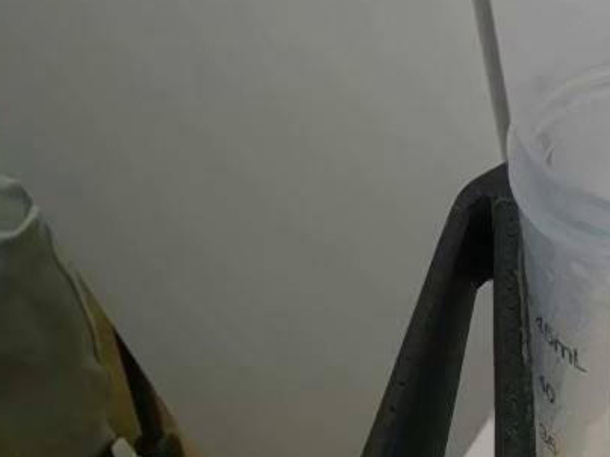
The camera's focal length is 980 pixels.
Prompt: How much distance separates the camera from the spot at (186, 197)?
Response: around 58.4 cm

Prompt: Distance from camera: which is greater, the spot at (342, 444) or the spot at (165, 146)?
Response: the spot at (342, 444)

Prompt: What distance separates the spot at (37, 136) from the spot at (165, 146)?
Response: around 13.0 cm

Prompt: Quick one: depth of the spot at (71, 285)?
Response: around 101.0 cm

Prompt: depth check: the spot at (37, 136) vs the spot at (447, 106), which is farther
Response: the spot at (37, 136)

